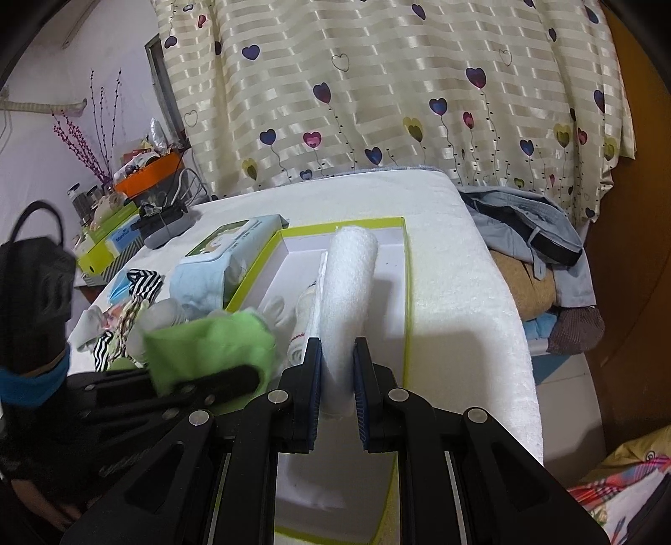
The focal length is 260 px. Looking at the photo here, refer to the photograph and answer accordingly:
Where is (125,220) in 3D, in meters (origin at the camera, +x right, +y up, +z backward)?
(-0.655, 0.192, -0.600)

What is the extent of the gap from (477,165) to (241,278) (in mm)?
706

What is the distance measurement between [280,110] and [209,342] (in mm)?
677

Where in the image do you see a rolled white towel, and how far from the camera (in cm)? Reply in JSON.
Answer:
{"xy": [345, 293], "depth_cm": 12.1}

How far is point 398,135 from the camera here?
59.3 cm

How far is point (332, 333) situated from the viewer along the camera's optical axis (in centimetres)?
11.3

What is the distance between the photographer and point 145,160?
66.3 cm

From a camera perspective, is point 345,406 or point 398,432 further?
point 345,406

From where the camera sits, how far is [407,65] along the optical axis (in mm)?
446

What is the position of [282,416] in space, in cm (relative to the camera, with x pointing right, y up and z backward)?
(-1.6, -4.2, -7.2)

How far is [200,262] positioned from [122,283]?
0.28m

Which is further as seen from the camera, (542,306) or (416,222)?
(542,306)

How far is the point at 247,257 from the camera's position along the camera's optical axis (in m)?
0.25

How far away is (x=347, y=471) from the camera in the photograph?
12.4cm

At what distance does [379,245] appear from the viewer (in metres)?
0.29

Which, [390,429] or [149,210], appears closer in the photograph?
[390,429]

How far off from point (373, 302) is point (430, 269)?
69 mm

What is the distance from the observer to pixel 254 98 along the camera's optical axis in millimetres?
550
